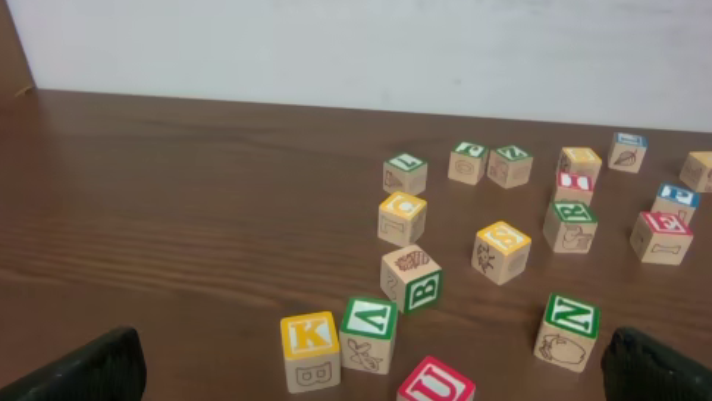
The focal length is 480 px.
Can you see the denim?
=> no
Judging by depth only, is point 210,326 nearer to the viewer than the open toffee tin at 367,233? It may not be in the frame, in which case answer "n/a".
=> n/a
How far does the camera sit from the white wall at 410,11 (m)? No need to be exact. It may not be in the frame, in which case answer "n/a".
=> 0.55m
